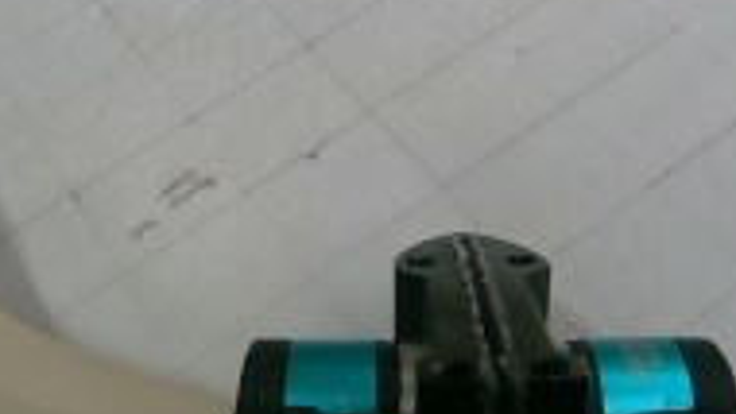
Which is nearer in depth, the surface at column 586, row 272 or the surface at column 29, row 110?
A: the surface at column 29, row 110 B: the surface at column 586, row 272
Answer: B
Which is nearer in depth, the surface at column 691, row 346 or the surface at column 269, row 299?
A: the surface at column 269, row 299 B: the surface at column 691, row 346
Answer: B
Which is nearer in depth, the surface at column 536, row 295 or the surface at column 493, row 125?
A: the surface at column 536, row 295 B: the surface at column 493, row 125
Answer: A
